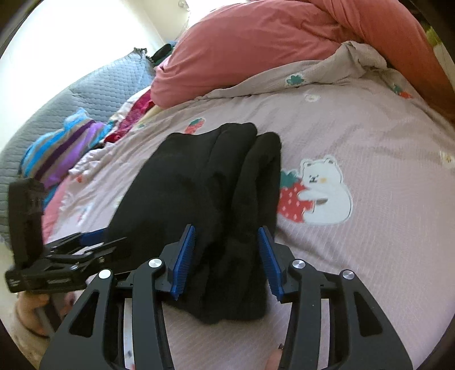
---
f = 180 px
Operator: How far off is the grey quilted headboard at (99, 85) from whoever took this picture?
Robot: 95.4 cm, roughly.
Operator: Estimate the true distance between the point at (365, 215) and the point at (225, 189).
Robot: roughly 13.0 cm
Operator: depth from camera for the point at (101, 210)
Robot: About 33.9 cm.
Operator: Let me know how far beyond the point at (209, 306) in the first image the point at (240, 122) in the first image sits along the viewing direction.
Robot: Around 20.8 cm deeper.
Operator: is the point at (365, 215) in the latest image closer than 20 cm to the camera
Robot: Yep
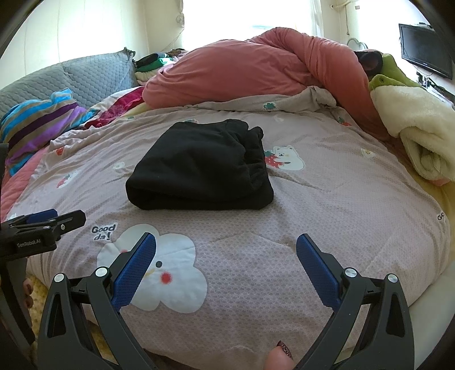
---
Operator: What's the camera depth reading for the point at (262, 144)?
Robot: Roughly 36.2 cm from the viewpoint.
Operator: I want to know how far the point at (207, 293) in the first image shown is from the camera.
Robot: The depth is 11.3 cm.
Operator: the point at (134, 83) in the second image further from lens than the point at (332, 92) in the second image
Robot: Yep
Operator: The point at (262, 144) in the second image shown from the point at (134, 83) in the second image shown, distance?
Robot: 191.5 cm or so.
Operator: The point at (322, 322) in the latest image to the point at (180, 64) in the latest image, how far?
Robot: Roughly 82.0 cm in a straight line.
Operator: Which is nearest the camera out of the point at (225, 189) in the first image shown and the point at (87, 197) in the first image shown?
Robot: Looks like the point at (225, 189) in the first image shown.
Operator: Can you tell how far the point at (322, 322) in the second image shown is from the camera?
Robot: 10.7 cm.
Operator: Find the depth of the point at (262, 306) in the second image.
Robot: The depth is 12.8 cm.
